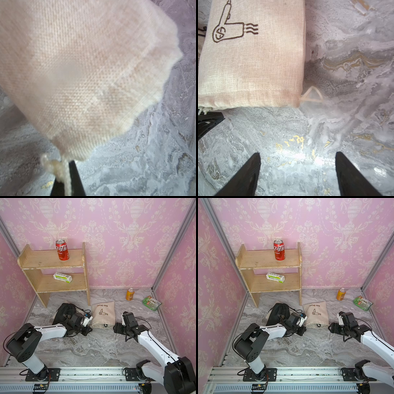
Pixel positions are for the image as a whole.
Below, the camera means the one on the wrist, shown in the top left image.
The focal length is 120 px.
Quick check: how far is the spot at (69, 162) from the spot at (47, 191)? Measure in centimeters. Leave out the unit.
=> 5.2
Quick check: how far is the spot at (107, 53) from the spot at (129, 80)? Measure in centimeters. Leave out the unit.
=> 1.7
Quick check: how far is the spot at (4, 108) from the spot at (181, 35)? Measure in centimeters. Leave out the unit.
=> 39.5
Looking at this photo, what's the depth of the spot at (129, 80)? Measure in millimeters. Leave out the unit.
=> 67
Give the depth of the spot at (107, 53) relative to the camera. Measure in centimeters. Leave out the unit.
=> 6.7
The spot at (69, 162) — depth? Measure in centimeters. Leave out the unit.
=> 8.4
